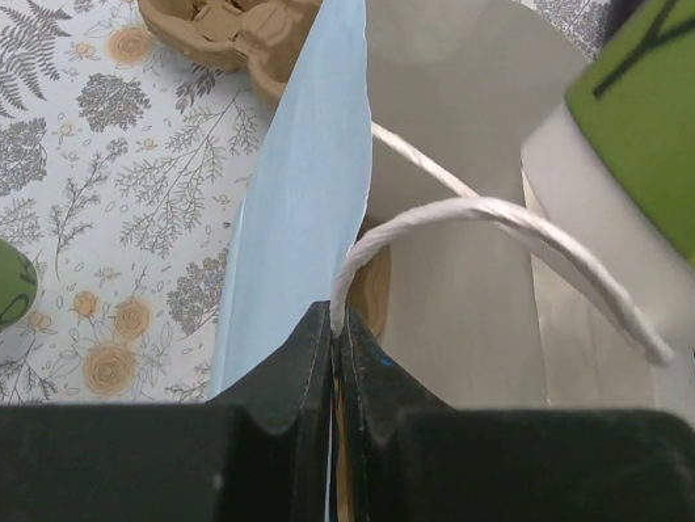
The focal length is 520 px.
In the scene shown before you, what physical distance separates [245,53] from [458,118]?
0.23m

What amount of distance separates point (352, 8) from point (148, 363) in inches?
12.67

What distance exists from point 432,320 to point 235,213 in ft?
0.65

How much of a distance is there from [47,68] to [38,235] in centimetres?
15.6

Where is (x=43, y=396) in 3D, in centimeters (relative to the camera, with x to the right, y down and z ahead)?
(-23.0, 10.3, 38.5)

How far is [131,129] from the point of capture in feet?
1.45

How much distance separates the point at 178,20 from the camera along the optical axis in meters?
0.40

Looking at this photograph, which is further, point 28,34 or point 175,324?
point 28,34

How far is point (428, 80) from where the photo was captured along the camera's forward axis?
0.22 m

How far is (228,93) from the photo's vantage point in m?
0.46

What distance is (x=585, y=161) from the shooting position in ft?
0.35

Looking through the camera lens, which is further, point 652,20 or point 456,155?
point 456,155

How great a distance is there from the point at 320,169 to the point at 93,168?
33.6cm

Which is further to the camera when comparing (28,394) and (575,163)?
(28,394)

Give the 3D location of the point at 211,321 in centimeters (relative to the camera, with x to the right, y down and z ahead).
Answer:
(-10.8, 4.9, 40.9)

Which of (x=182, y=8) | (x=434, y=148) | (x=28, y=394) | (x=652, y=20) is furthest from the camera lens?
(x=182, y=8)

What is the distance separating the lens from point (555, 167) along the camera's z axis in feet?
0.37

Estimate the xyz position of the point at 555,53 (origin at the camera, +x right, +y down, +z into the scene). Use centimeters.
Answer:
(8.6, -8.6, 21.1)

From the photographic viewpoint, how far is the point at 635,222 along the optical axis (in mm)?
98

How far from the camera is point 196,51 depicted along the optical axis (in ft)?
1.32

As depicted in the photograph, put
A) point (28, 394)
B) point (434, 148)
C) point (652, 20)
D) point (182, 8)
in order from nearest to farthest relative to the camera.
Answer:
point (652, 20), point (434, 148), point (28, 394), point (182, 8)

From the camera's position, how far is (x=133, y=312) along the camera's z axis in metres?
0.41

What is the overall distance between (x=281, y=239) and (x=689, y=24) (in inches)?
5.36
